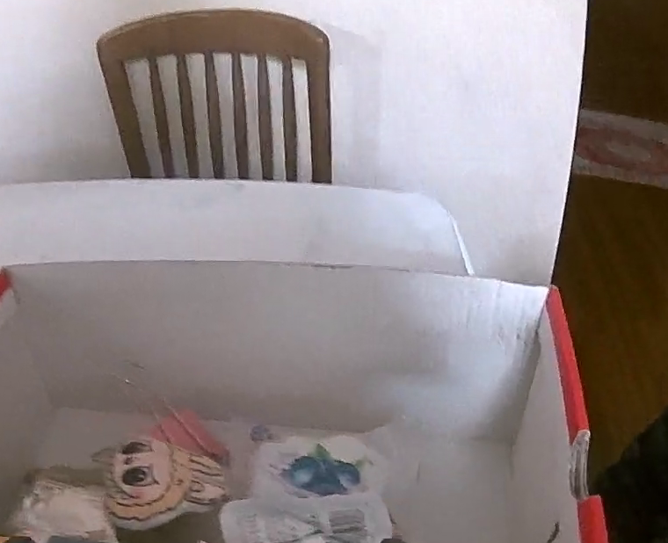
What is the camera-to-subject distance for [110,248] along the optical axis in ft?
1.70

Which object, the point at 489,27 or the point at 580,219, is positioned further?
the point at 580,219

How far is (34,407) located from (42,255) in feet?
0.70

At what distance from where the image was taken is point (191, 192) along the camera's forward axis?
0.59 metres

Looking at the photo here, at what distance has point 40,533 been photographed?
24.2 cm

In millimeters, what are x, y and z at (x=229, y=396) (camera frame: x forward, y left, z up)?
(347, 56, -68)

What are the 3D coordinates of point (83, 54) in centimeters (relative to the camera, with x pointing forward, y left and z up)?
(117.5, 46.6, 44.6)

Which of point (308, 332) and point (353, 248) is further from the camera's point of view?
point (353, 248)

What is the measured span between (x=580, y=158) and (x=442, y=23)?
4.763 ft

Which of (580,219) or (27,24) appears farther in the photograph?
(580,219)

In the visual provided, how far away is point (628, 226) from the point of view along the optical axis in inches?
79.51

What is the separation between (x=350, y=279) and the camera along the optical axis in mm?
300

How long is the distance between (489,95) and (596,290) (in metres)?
0.80

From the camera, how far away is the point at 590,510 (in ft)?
0.63

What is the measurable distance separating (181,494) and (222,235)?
0.987 feet

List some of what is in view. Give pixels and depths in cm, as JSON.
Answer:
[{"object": "box", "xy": [268, 323], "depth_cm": 31.7}]

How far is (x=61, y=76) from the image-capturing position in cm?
120.4

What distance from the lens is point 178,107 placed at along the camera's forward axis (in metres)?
1.23
